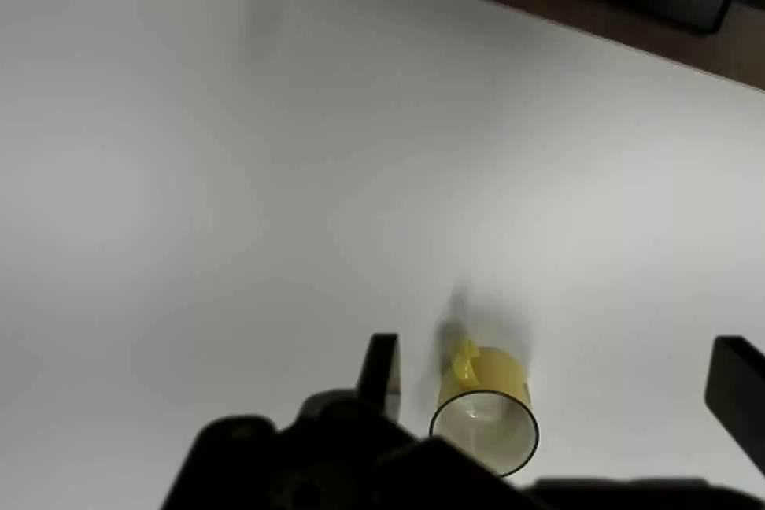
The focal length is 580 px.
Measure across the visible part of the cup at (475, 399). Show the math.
Actual span ≈ 9.7 cm
Edge pixels: (442, 382), (538, 431)
Apparent span = sqrt((538 - 442)^2 + (431 - 382)^2) = 108 px
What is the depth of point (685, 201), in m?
0.501
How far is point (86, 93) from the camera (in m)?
0.495
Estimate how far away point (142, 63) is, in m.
0.482
